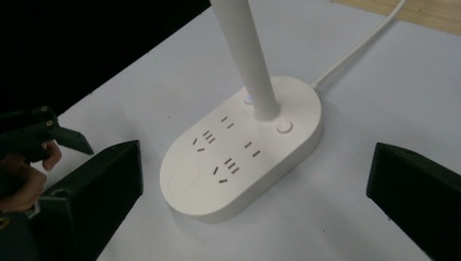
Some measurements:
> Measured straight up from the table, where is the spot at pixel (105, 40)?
Approx. 3.2 cm
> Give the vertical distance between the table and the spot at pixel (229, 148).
Approx. 3.0 cm
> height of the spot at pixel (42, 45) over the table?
Approx. 8.4 cm
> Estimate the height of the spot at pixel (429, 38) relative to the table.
Approx. 0.0 cm
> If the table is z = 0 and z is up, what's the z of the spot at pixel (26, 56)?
Approx. 8.5 cm
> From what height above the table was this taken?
Approx. 21.7 cm
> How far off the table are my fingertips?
Approx. 12.3 cm
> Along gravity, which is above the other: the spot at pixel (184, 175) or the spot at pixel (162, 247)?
The spot at pixel (184, 175)
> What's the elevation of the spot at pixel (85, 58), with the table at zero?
Approx. 2.8 cm
